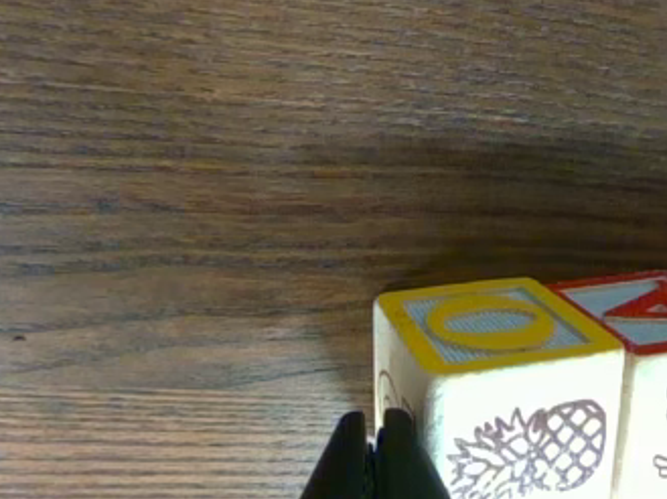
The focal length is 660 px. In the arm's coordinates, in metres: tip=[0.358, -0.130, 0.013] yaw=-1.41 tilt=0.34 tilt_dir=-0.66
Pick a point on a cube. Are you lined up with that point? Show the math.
Cube: at (497, 362)
Spot straight below the gripper: (344, 374)
Error right in the picture ≈ 0.015 m
Error up in the picture ≈ 0.014 m
Picture right, in the arm's axes = (cos(yaw), sin(yaw)) = (cos(-1.41), sin(-1.41)) = (0.160, -0.987)
Picture up, in the arm's axes = (-sin(yaw), cos(yaw)) = (0.987, 0.160)
Move = error right × picture right + error up × picture up = 0.015 × (0.160, -0.987) + 0.014 × (0.987, 0.160) = (0.016, -0.013) m
New position = tip + move = (0.358, -0.130) + (0.016, -0.013) = (0.374, -0.143) m
Distance to move = √(0.016² + (-0.013)²) = 0.021 m
Lined up (within 0.02 m)? 0.021 ≥ 0.02, so no
